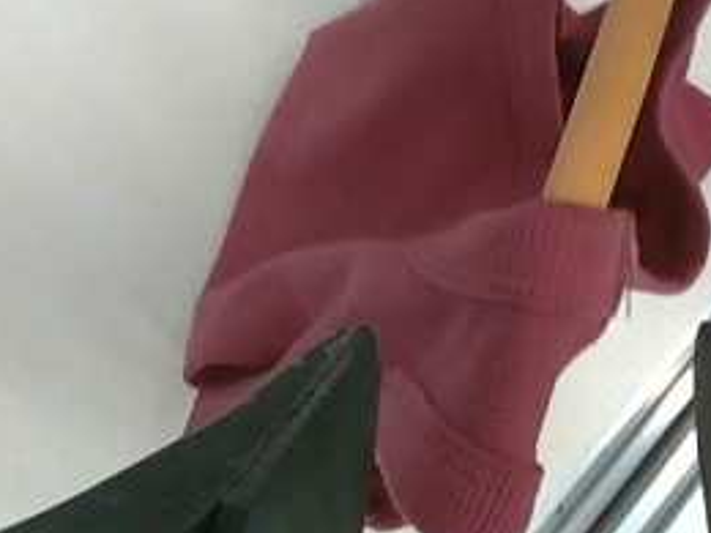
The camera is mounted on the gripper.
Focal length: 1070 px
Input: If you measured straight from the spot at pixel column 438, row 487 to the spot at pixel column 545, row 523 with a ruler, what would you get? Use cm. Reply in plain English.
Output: The Euclidean distance from the spot at pixel column 438, row 487 to the spot at pixel column 545, row 523 measures 29.0 centimeters.
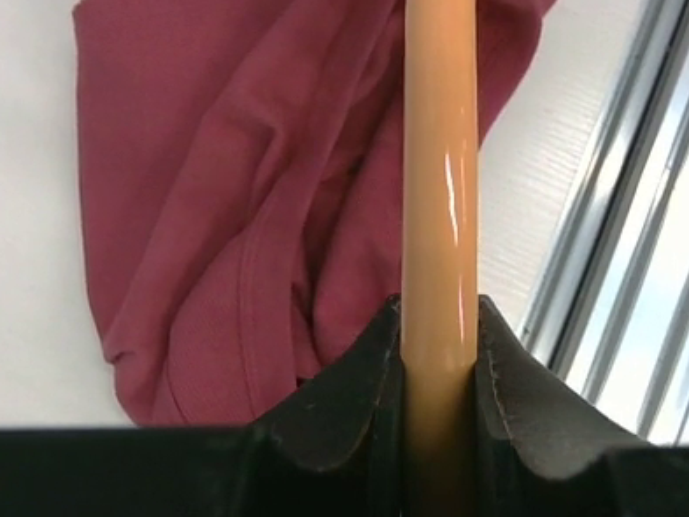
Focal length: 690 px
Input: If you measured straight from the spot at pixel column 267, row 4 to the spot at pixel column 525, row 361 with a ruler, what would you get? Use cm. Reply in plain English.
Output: The Euclidean distance from the spot at pixel column 267, row 4 to the spot at pixel column 525, row 361 measures 20.5 centimeters.
